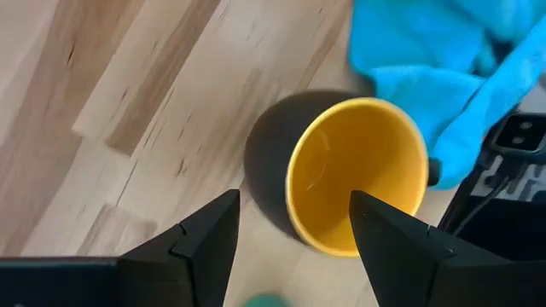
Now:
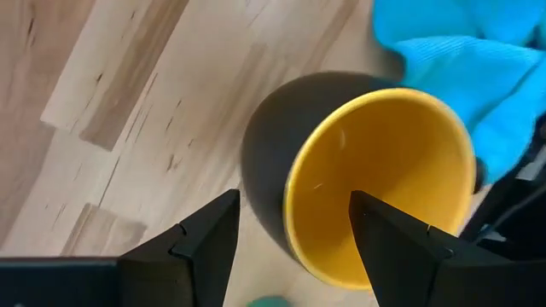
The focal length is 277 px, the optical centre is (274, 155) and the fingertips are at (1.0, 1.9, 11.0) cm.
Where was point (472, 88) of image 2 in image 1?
[431, 106]
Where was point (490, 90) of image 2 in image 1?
[446, 109]
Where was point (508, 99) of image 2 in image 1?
[460, 116]
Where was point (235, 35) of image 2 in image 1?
[237, 62]
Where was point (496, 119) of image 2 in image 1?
[452, 132]
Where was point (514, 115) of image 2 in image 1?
[465, 129]
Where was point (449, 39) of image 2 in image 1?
[410, 68]
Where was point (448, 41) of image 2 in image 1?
[409, 69]
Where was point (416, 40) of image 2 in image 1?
[385, 68]
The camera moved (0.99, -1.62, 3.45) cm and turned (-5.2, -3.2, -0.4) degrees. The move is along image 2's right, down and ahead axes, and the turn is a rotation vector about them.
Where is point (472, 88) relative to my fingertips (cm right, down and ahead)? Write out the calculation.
Match in image 1: (431, 106)
Lens distortion: small
Corrected for the turn = (431, 106) rotated by (5.2, 3.2, 0.4) degrees = (456, 79)
Parallax in x = 456 - 472 = -16 px
Pixels from centre = 456 - 274 = 182 px
Depth = (focal length × move right - pixels from centre × move ahead) / parallax = (277 × 0.99 - 182 × 3.45) / (-16) = (274.23 - 627.9) / (-16) = -353.67 / (-16) = 22.1 cm
Right of the camera ≈ 16.0 cm
Down from the camera ≈ -5.5 cm
From the fingertips = (right, down, depth) - fingertips = (16.0, -5.5, 22.1) - (1.0, 1.9, 11.0) = (15.0, -7.4, 11.1) cm
Is that point where the fingertips would close? no
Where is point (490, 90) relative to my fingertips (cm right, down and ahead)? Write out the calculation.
Match in image 1: (446, 109)
Lens distortion: small
Corrected for the turn = (446, 109) rotated by (5.2, 3.2, 0.4) degrees = (472, 82)
Parallax in x = 472 - 490 = -18 px
Pixels from centre = 472 - 274 = 198 px
Depth = (focal length × move right - pixels from centre × move ahead) / parallax = (277 × 0.99 - 198 × 3.45) / (-18) = (274.23 - 683.1) / (-18) = -408.87 / (-18) = 22.7 cm
Right of the camera ≈ 18.0 cm
Down from the camera ≈ -5.4 cm
From the fingertips = (right, down, depth) - fingertips = (18.0, -5.4, 22.7) - (1.0, 1.9, 11.0) = (17.0, -7.3, 11.7) cm
Is that point where the fingertips would close? no
